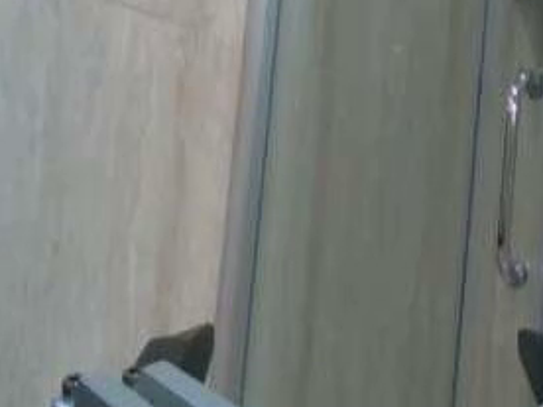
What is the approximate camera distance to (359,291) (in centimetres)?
72.5

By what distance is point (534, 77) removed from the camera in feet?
1.87

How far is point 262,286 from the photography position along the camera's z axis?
0.86 metres

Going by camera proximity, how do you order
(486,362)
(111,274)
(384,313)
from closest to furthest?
(486,362)
(384,313)
(111,274)

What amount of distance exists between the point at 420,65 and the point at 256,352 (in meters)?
0.37

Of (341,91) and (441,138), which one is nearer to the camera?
(441,138)

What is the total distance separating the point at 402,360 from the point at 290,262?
0.21 metres

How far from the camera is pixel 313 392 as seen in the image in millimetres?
772

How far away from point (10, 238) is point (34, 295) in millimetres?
55

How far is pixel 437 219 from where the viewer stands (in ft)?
2.08

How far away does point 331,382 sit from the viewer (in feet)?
2.47

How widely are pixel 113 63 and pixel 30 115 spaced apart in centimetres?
10.3

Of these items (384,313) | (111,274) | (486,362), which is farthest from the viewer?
(111,274)

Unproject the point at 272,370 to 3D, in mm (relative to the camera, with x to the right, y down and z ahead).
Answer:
(4, 160, 845)

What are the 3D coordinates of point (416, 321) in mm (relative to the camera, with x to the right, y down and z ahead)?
(148, 89, 650)

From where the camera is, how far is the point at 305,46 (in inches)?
32.93

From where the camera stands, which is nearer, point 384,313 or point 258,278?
point 384,313

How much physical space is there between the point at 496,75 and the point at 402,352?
233 mm

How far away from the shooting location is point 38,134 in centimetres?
73.7

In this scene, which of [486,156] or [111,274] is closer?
[486,156]

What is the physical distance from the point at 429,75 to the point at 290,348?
321mm

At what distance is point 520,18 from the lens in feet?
1.91

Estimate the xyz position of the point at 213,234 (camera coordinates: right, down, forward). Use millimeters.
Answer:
(-75, 30, 869)
